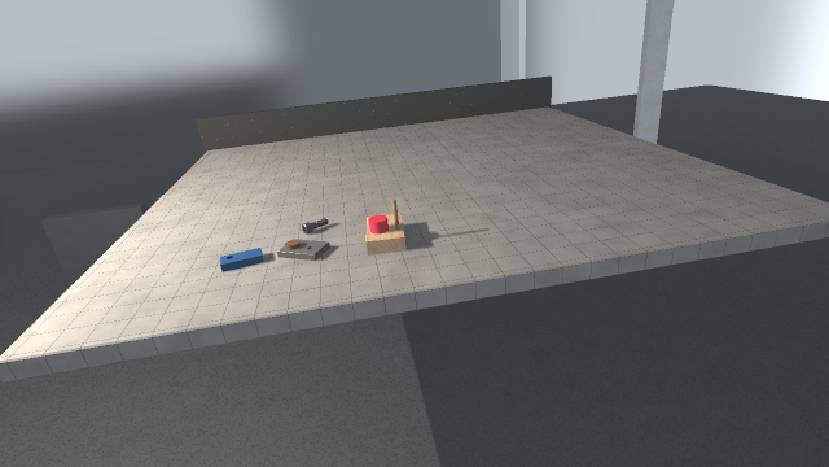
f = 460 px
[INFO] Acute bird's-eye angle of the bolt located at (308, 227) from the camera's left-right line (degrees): 42°
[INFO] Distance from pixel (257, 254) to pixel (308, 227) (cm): 10.8 centimeters
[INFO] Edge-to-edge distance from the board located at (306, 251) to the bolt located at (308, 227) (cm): 3.5 centimeters
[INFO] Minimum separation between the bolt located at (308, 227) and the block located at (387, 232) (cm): 7.8 centimeters
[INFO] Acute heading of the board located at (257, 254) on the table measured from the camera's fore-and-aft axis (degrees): 71°
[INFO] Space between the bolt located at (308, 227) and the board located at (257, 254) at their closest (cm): 8.4 centimeters
